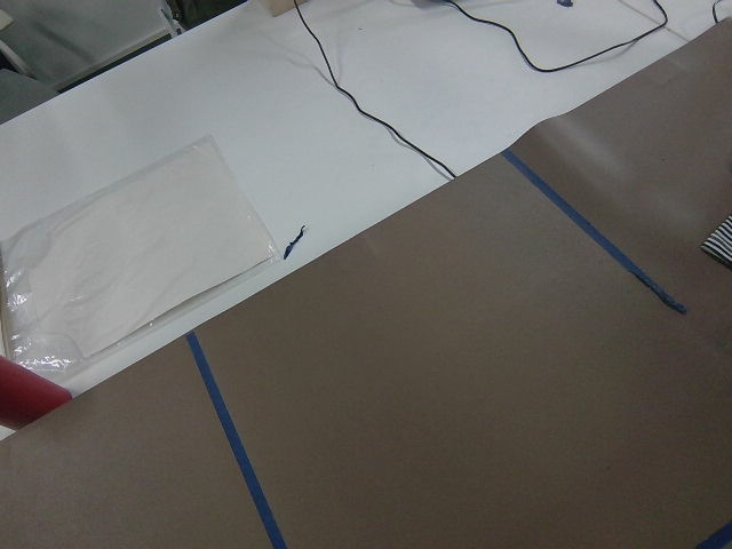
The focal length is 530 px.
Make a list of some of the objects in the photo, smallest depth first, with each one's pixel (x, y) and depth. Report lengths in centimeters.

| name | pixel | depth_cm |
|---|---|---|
| brown paper sheet | [470, 368] | 48.6 |
| blue tape strip | [540, 184] | 57.6 |
| red cylinder | [25, 396] | 58.8 |
| clear plastic bag | [87, 276] | 75.3 |

